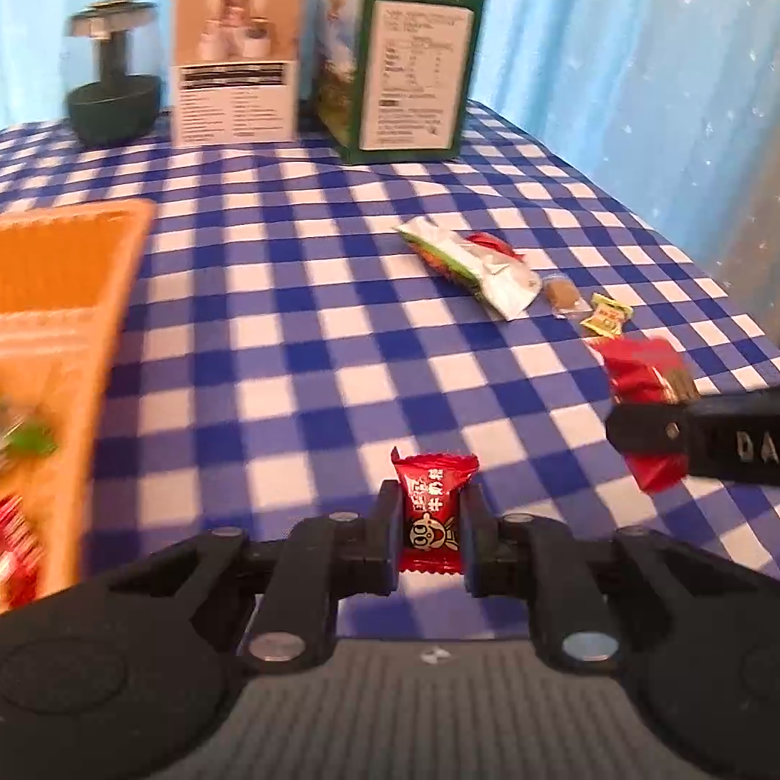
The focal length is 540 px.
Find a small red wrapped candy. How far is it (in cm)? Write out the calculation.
Location: (436, 509)
Edges: (429, 573), (435, 453)
Span in pixels = sqrt((435 - 429)**2 + (573 - 453)**2) = 120 px
Real span ~ 3.5 cm
Distance from the camera = focal length * real span / span in pixels = 540 * 3.5 / 120 = 15.8 cm
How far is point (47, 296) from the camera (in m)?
0.282
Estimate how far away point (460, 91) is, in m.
0.482
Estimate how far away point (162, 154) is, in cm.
47.3
